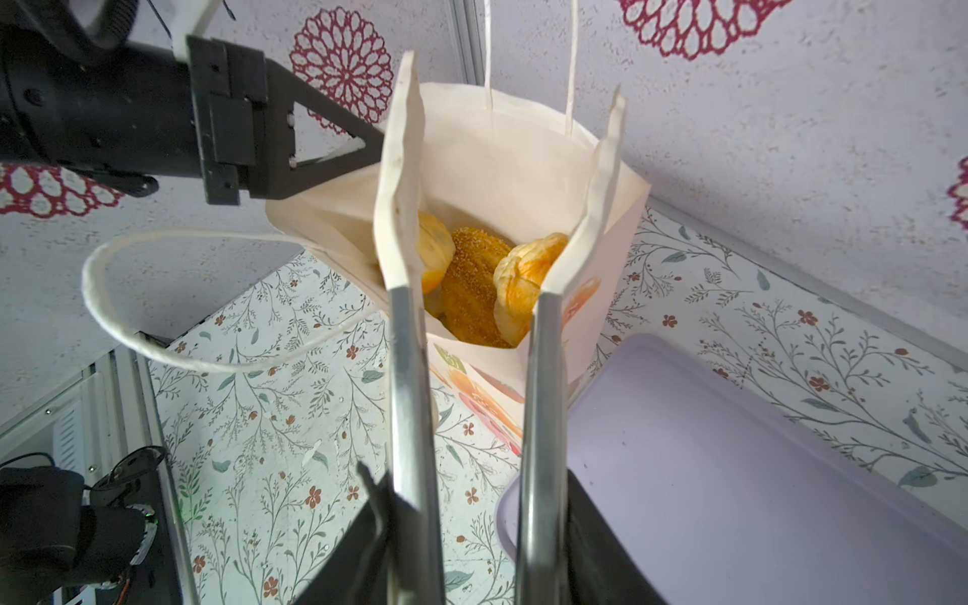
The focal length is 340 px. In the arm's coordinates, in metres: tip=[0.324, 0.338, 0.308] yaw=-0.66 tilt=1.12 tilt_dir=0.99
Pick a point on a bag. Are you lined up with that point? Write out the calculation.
Bag: at (508, 162)
Spot straight below the gripper: (532, 544)
Gap right in the picture ≈ 0.018 m (measured parallel to the ground, though from here the point appears left of the landing spot)
Gap up in the picture ≈ 0.224 m
Picture right, in the arm's axes = (cos(yaw), sin(yaw)) = (cos(-0.66), sin(-0.66)) = (0.790, -0.613)
Picture up, in the arm's axes = (-sin(yaw), cos(yaw)) = (0.613, 0.790)
Move = gap right × picture right + gap up × picture up = 0.018 × (0.790, -0.613) + 0.224 × (0.613, 0.790) = (0.152, 0.166) m
Target = tip + move = (0.324, 0.338) + (0.152, 0.166) = (0.476, 0.504) m
Distance to move = √(0.152² + 0.166²) = 0.225 m
Lined up (within 0.02 m)? 0.225 ≥ 0.02, so no
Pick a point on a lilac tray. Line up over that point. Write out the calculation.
Lilac tray: at (744, 515)
Spot straight below the gripper: (532, 544)
Gap right in the picture ≈ 0.189 m
Gap up in the picture ≈ 0.015 m
Picture right, in the arm's axes = (cos(yaw), sin(yaw)) = (cos(-0.66), sin(-0.66)) = (0.790, -0.613)
Picture up, in the arm's axes = (-sin(yaw), cos(yaw)) = (0.613, 0.790)
Move = gap right × picture right + gap up × picture up = 0.189 × (0.790, -0.613) + 0.015 × (0.613, 0.790) = (0.159, -0.104) m
Target = tip + move = (0.324, 0.338) + (0.159, -0.104) = (0.483, 0.234) m
Distance to move = √(0.159² + (-0.104)²) = 0.190 m
Lined up before moving (within 0.02 m)? 0.190 ≥ 0.02, so no
